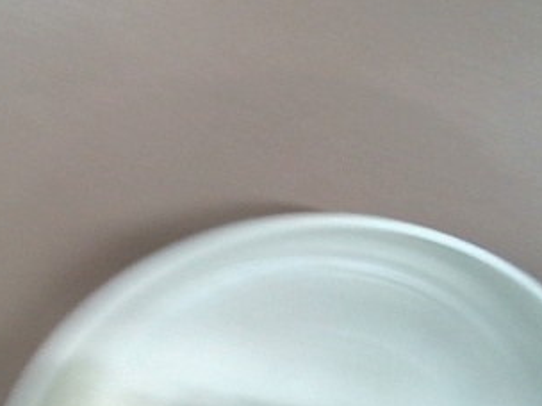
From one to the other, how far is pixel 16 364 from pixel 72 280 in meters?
0.034

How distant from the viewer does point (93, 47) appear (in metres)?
0.204

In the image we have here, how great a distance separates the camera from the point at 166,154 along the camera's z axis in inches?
8.32

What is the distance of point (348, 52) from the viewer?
0.214m

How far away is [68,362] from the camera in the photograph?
0.638 ft

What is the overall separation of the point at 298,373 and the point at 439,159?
0.263 ft

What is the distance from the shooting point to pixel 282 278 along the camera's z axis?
8.37 inches

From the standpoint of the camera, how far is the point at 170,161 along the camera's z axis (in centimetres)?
21.2

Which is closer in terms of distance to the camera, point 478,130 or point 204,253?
point 204,253

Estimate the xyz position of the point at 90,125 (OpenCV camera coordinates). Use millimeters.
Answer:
(-56, -24, 207)

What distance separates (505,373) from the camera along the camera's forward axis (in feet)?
0.738

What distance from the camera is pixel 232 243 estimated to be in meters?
0.195

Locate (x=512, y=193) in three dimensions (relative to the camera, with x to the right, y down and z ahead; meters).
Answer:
(0.075, -0.003, 0.227)

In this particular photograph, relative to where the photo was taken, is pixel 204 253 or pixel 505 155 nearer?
pixel 204 253

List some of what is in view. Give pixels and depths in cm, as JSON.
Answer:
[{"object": "beige plate", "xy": [500, 308], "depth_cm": 21.4}]

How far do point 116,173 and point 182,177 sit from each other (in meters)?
0.020

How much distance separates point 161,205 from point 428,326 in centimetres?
9.2
